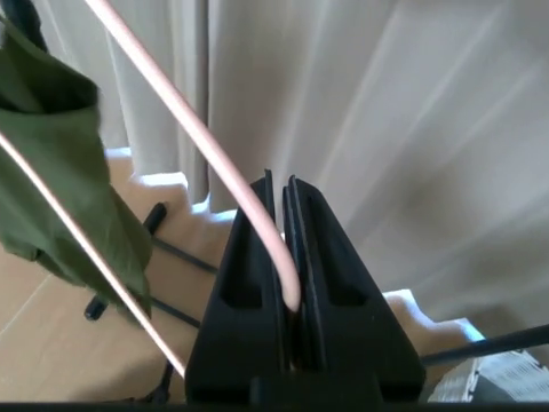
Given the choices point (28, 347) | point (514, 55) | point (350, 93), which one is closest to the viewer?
point (514, 55)

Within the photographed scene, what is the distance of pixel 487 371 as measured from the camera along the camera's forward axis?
796 millimetres

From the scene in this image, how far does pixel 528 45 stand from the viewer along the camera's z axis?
45.5 cm

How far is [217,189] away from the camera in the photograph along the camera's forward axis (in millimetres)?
1060

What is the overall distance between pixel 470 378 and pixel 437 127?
43.7 centimetres

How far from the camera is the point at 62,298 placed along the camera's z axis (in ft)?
3.16

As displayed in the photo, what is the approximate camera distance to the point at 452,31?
0.48 m

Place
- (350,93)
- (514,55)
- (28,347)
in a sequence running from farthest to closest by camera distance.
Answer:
(28,347)
(350,93)
(514,55)

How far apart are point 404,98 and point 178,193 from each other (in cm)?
76.0

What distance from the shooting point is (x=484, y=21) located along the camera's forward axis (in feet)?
1.50

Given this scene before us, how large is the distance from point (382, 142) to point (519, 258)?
40.9 cm

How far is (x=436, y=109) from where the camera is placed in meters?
0.58

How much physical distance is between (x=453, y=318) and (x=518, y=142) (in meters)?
0.75

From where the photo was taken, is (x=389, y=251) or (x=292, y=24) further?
(x=389, y=251)

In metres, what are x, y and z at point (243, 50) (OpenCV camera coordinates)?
(-0.049, -0.246, 0.593)

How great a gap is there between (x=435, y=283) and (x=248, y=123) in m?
0.68

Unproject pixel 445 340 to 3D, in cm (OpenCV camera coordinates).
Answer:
(49.1, 38.6, 109.6)

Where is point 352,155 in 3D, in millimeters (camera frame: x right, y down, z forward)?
(151, -97, 731)

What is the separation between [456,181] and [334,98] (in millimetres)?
266

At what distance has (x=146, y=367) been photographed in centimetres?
93.3

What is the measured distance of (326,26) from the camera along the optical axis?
1.728ft

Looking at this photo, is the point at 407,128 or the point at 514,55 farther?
the point at 407,128

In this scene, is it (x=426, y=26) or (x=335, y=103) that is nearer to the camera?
(x=426, y=26)
